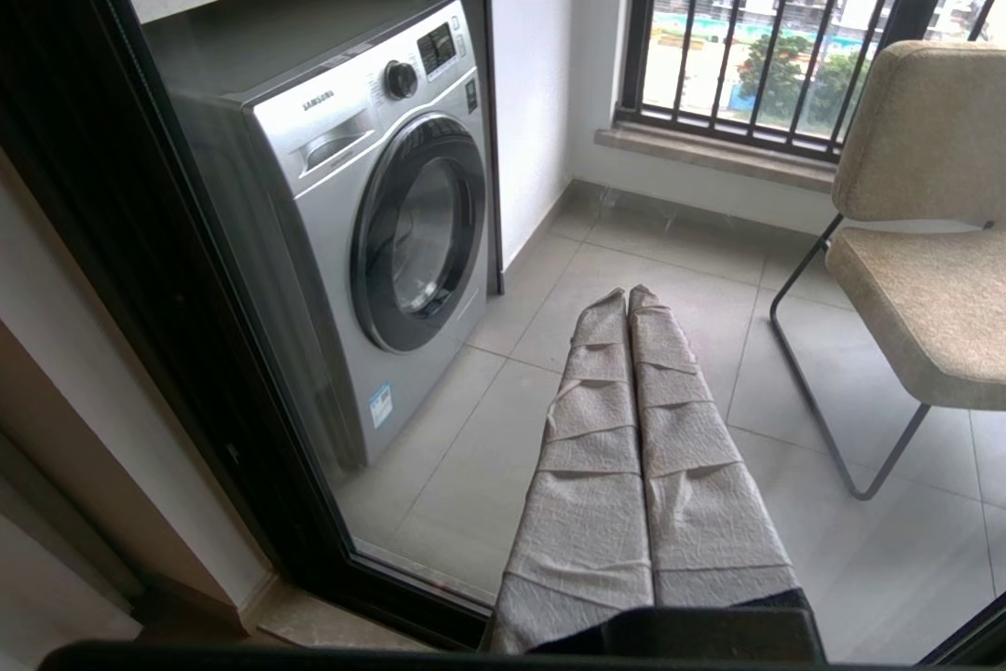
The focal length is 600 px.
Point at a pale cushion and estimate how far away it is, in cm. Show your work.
Location: (972, 105)
Opposite edges: (964, 220), (966, 42)
Apparent span = sqrt((966 - 964)^2 + (220 - 42)^2) = 178 px
Real span ≈ 40.5 cm
Distance = focal length * real span / apparent span = 600 * 40.5 / 178 = 136.5 cm
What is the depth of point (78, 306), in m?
0.631
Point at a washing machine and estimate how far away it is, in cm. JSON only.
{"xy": [327, 96], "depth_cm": 87.0}
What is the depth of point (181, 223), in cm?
59.1
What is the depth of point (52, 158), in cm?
52.8
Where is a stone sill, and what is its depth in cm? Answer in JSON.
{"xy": [708, 152], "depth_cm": 188.8}
